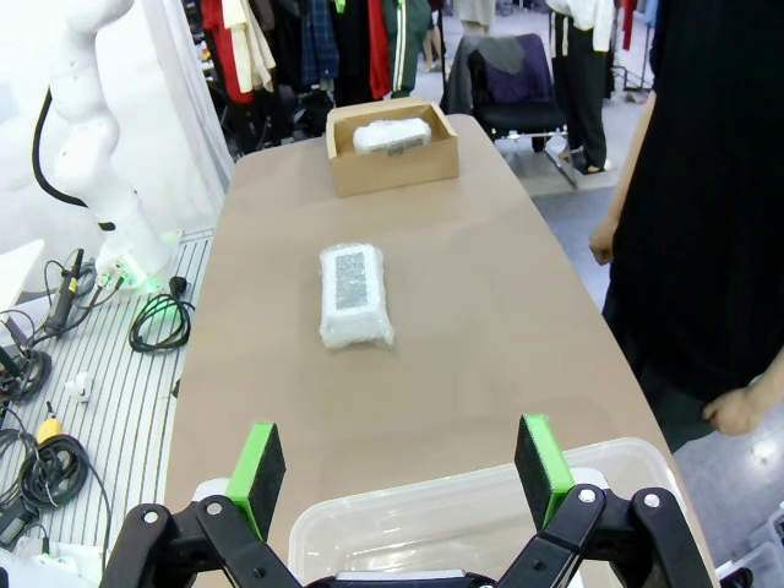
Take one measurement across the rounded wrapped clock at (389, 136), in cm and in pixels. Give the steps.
Real span ≈ 15.6 cm
Edges: (352, 139), (431, 133)
Span in the image = √((431 − 352)² + (139 − 133)²) = 79 px
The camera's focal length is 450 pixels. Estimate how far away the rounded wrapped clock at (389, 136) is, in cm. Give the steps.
Depth = focal length × real span ÷ span in the image = 450 × 15.6 ÷ 79 = 88.9 cm
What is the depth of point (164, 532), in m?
0.083
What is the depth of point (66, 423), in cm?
70.1
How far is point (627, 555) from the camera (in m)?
0.085
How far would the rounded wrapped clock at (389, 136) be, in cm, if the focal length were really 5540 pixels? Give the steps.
Depth = focal length × real span ÷ span in the image = 5540 × 15.6 ÷ 79 = 1094.0 cm
